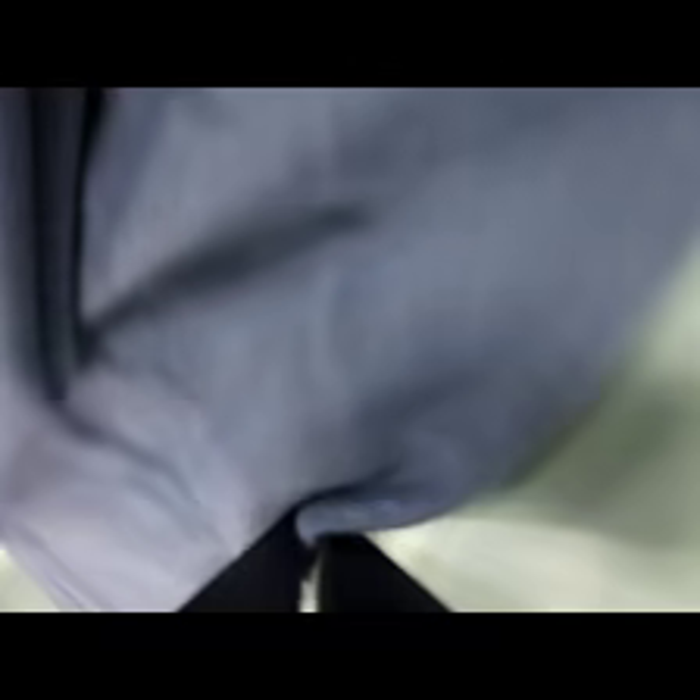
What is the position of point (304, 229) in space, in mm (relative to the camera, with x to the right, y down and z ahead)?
(0, -31, 141)

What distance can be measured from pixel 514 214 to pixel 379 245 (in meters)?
0.026

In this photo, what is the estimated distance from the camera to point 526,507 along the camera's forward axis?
0.150 meters

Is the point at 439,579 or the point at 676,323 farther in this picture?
the point at 439,579

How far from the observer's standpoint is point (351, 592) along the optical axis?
14.2 centimetres

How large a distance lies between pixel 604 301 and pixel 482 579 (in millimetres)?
79

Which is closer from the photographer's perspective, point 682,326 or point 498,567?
point 682,326

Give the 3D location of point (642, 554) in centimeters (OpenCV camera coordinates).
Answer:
(6.5, 3.2, 13.9)

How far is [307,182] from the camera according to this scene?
0.437 feet

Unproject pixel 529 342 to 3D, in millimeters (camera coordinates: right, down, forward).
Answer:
(41, -8, 129)

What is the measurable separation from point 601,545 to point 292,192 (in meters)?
0.093

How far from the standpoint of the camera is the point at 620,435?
0.128 m

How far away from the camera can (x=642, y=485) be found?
131mm

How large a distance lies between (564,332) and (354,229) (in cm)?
4.2

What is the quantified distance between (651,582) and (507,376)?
5.0cm

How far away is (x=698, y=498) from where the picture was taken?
0.125 metres

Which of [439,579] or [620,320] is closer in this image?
[620,320]

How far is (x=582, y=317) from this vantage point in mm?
122

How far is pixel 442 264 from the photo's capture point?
129 millimetres

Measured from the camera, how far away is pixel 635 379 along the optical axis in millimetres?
121

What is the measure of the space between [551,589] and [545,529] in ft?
0.055
